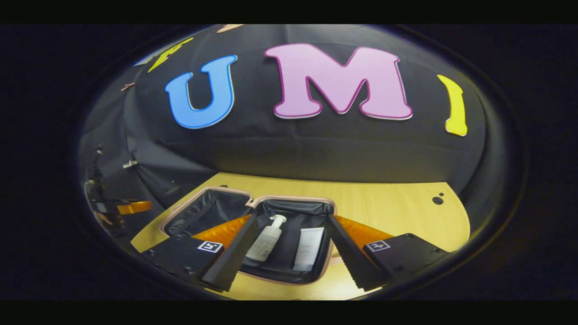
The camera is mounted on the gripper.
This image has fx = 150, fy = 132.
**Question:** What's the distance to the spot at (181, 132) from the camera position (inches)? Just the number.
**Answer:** 17

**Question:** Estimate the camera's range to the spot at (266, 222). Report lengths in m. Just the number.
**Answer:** 0.37

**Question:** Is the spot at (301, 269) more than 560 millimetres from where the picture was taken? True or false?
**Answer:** False.

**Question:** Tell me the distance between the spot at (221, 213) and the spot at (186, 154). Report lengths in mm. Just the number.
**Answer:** 374

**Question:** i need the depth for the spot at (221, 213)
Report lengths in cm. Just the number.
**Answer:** 35

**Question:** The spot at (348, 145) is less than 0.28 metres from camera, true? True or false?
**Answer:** False.

